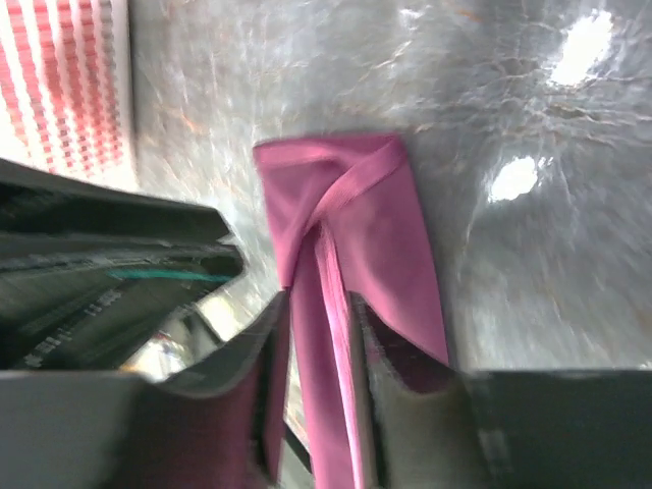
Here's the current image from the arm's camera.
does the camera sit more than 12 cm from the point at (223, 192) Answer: yes
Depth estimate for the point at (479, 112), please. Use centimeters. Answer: 12.1 cm
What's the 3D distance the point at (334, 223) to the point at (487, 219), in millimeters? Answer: 58 mm
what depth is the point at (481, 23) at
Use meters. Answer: 0.112 m
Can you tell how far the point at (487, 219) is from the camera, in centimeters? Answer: 12.9 cm
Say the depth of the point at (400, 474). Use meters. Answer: 0.062 m
